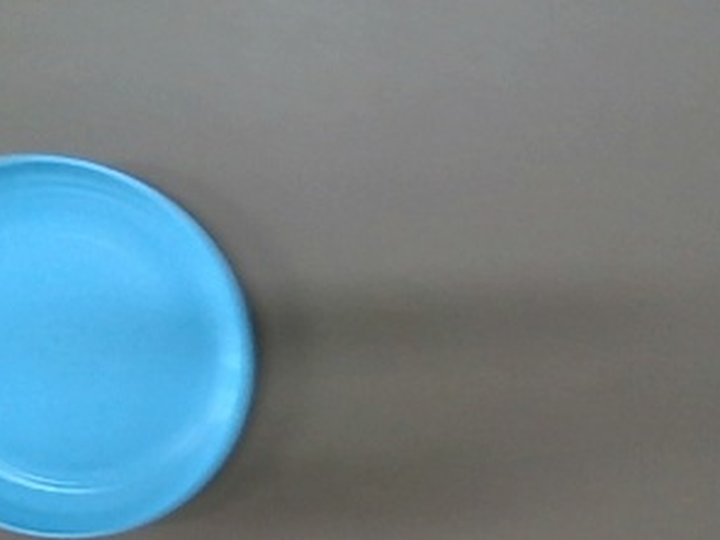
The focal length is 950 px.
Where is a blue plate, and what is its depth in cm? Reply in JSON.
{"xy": [47, 327], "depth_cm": 48.5}
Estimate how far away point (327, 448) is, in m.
0.509
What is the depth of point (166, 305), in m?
0.482
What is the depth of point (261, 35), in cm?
45.5
